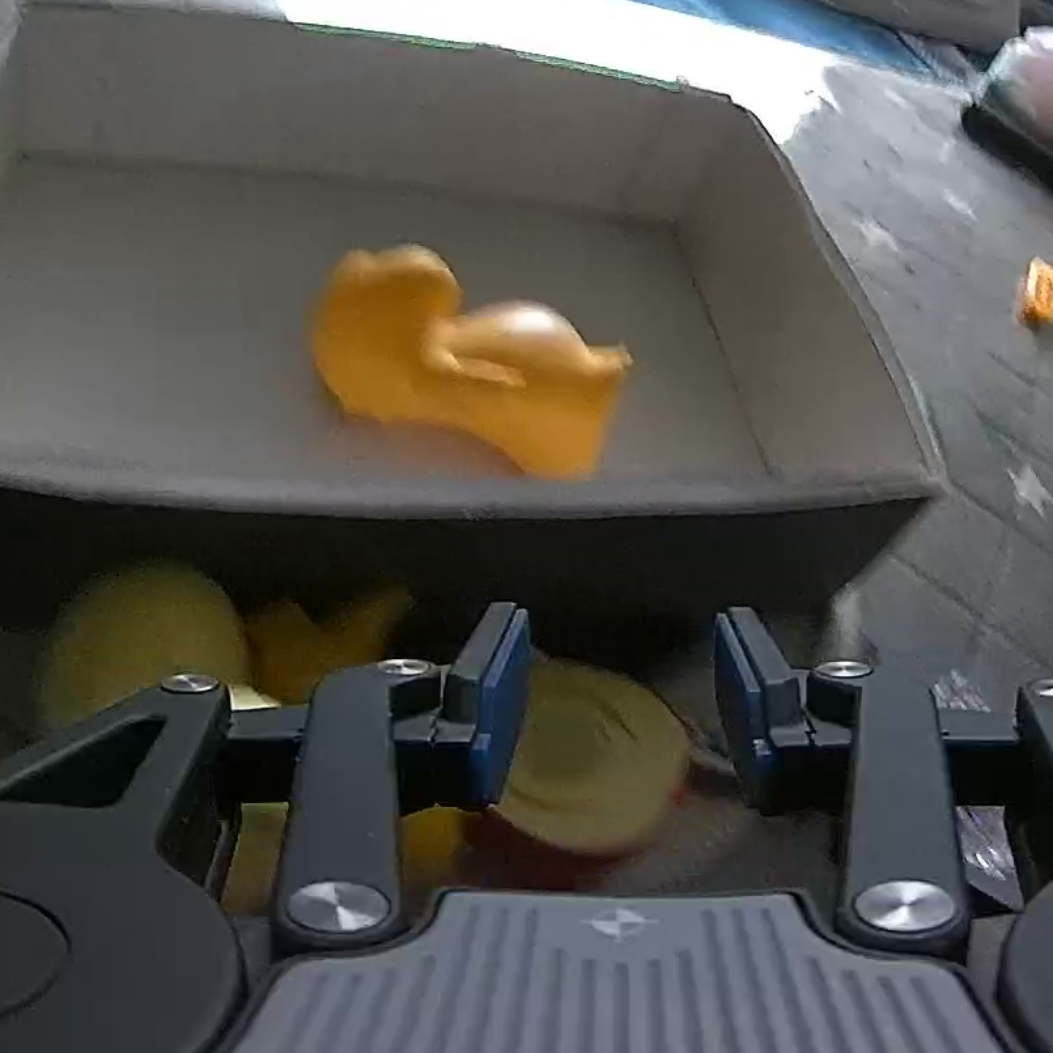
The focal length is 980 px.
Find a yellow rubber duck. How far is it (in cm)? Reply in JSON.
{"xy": [510, 373], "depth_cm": 26.2}
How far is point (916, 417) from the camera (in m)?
0.279
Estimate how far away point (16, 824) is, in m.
0.062
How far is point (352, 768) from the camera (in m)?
0.081
